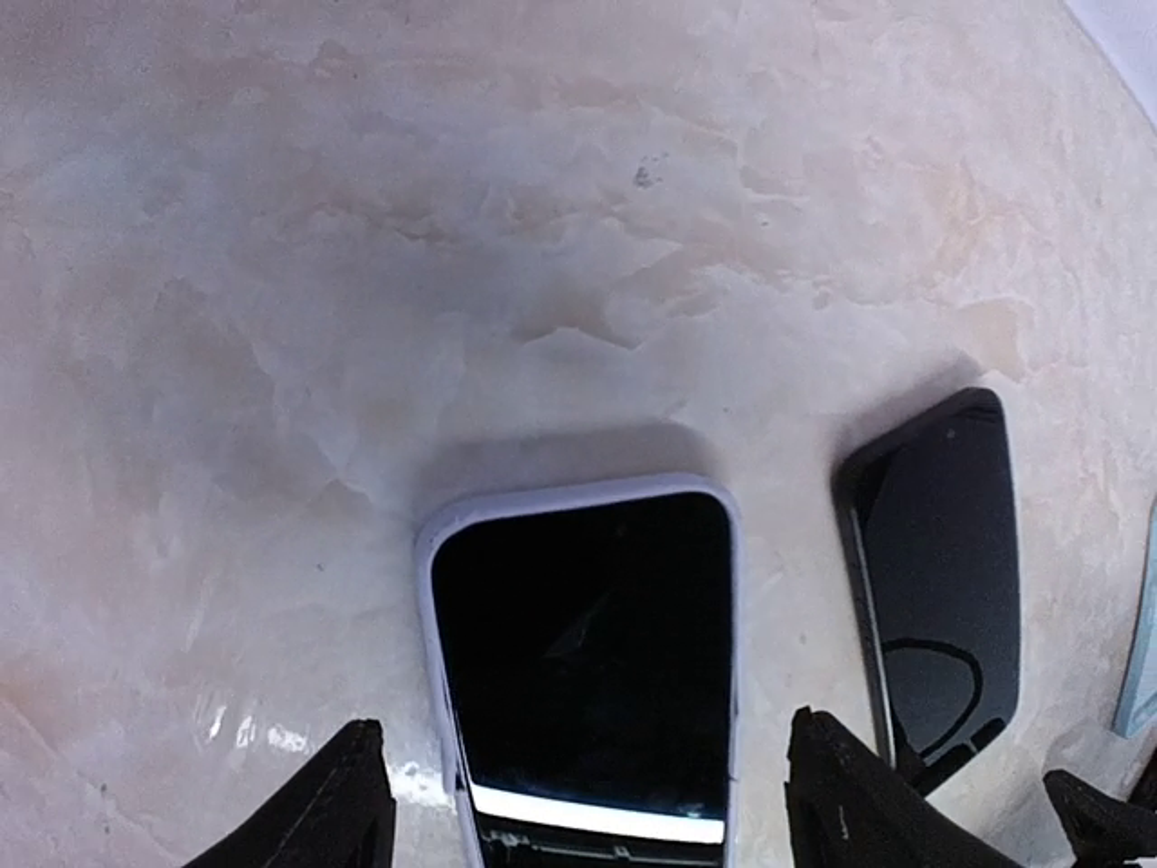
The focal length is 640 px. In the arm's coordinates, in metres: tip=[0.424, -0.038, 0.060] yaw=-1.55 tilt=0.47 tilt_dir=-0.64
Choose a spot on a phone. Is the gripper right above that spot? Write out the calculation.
Phone: at (926, 507)
Where the gripper would land: (526, 644)
Error right in the picture: about 0.118 m
Error up in the picture: about 0.021 m
Picture right, in the arm's axes = (cos(yaw), sin(yaw)) = (cos(-1.55), sin(-1.55)) = (0.021, -1.000)
Picture up, in the arm's axes = (-sin(yaw), cos(yaw)) = (1.000, 0.021)
Move = error right * picture right + error up * picture up = 0.118 * (0.021, -1.000) + 0.021 * (1.000, 0.021) = (0.023, -0.118) m
New position = tip + move = (0.424, -0.038) + (0.023, -0.118) = (0.447, -0.156) m
Length of the move = sqrt(0.023^2 + (-0.118)^2) = 0.120 m
Lined up (within 0.02 m)? 0.120 >= 0.02, so no
